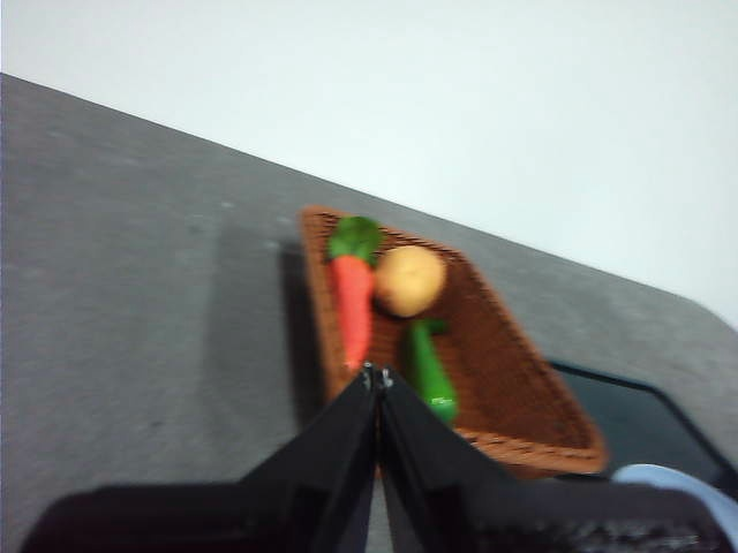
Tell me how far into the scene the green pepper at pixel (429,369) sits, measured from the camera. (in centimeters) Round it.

I'd say 38 cm.

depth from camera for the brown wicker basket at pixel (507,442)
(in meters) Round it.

Approximately 0.31 m.

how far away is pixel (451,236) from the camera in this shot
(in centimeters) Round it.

81 cm.

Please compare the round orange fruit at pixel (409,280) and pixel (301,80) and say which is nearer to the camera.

The round orange fruit at pixel (409,280) is nearer.

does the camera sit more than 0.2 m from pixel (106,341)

Yes

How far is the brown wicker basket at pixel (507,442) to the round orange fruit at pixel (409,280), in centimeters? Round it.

Estimated: 18 cm.

